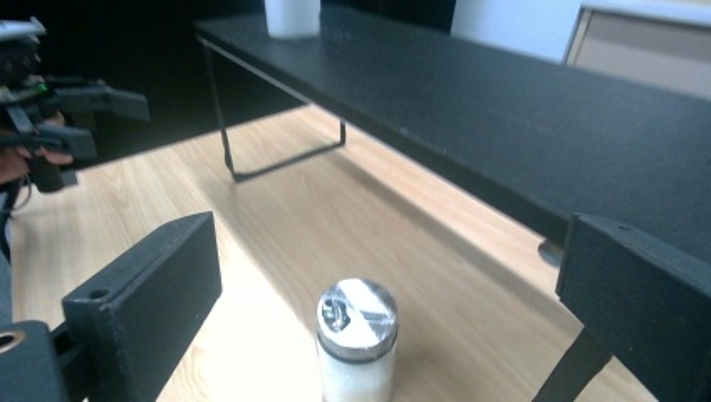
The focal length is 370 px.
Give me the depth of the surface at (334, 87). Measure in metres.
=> about 0.331 m
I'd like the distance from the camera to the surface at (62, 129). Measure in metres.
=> about 0.388 m
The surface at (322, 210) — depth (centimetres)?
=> about 58.6 cm
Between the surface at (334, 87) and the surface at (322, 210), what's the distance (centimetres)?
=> about 28.3 cm
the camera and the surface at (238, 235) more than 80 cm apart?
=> no
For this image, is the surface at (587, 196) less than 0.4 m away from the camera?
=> yes
